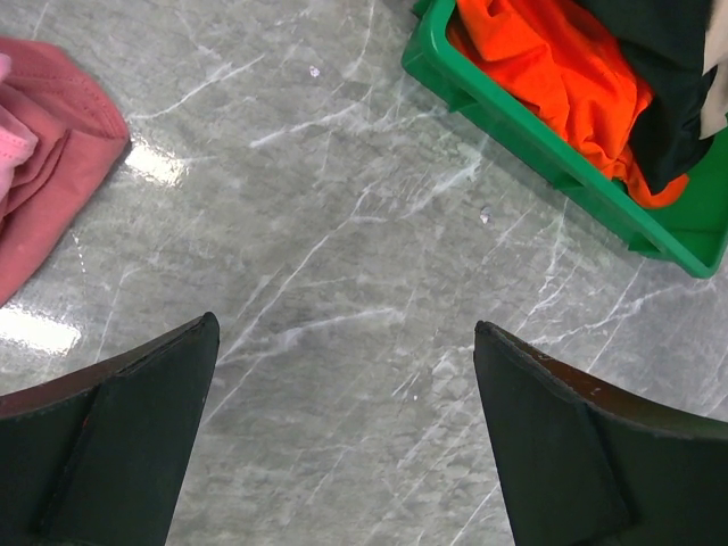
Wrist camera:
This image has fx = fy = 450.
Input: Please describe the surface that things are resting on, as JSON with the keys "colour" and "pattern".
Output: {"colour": "grey", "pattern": "marble-like with pale veins"}
Input: Does the point near (46, 148) appear on the left or right relative to the tool tip?
Output: Left.
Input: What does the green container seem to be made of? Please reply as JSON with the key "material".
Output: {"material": "plastic"}
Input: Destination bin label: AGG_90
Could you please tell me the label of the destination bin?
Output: AGG_90
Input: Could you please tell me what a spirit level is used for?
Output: A spirit level is used to check whether a surface is perfectly horizontal or vertical.
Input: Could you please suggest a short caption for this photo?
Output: Gripper above fabrics and a green bin
